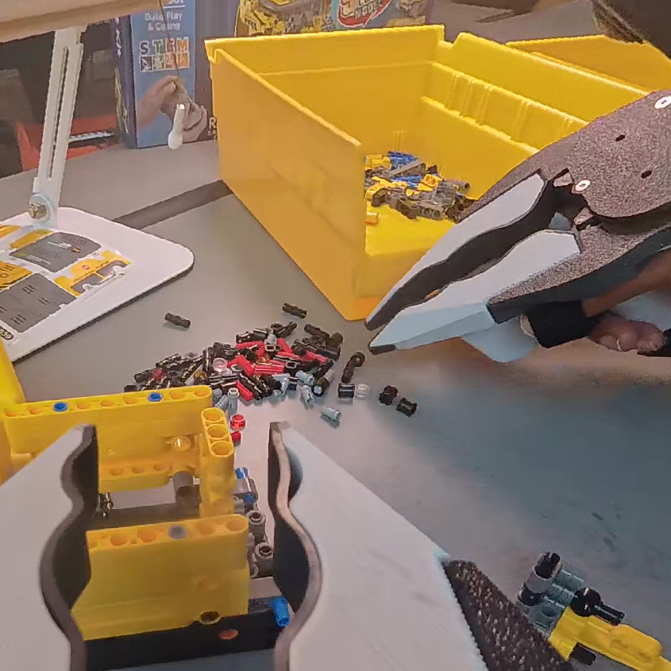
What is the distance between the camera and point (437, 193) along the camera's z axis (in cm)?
59.8

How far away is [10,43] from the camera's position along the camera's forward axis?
2011mm

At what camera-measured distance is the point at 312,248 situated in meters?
0.45

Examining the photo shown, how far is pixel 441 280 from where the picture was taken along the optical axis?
36.6cm

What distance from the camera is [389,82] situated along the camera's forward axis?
2.151 feet

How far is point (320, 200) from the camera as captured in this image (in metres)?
0.42

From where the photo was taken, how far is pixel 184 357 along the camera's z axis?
36.2 cm

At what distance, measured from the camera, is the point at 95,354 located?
360 millimetres

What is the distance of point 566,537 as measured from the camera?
284 millimetres
